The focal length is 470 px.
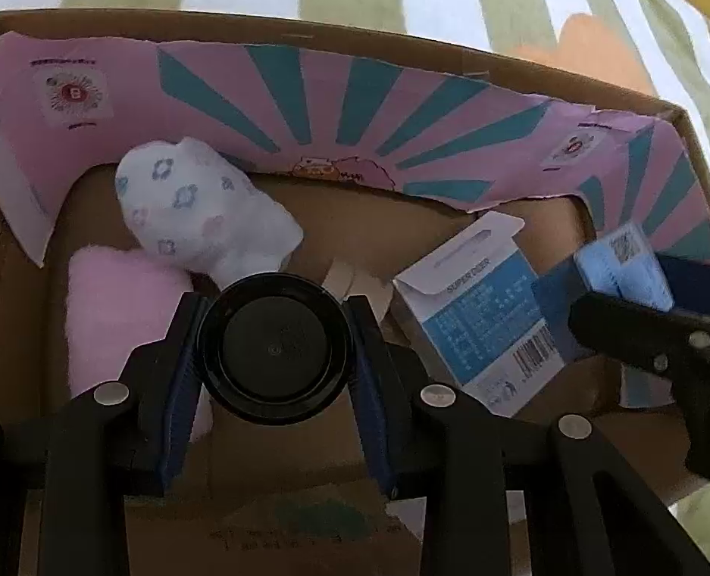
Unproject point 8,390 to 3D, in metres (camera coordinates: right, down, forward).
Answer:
(-0.128, 0.047, 0.141)

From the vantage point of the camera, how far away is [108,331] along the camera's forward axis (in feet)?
0.51

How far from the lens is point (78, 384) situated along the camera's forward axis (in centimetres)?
15.0

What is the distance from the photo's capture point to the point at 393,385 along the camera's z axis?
0.09 meters

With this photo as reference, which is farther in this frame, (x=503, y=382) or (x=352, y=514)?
(x=503, y=382)

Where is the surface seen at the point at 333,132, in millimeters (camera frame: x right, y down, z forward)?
(-9, -67, 194)

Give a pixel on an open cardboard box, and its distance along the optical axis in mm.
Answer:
[351, 35], 147 mm

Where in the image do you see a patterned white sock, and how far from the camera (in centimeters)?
(200, 205), 15.1 centimeters

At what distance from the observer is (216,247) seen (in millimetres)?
160

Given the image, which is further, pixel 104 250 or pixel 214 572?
pixel 104 250

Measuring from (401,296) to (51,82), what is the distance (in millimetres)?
174

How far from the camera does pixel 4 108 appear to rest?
12.5 cm

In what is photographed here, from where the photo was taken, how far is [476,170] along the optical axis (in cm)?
22.2

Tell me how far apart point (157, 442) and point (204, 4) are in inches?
10.00

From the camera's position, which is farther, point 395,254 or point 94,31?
point 395,254

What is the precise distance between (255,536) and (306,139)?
16.1 cm

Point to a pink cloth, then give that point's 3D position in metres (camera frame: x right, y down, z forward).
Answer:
(117, 311), at (-0.088, 0.011, 0.159)

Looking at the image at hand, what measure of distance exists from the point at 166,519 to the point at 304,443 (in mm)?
75

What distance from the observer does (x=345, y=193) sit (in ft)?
0.76

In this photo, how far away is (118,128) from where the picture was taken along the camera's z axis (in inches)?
6.81

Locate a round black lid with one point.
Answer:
(276,349)
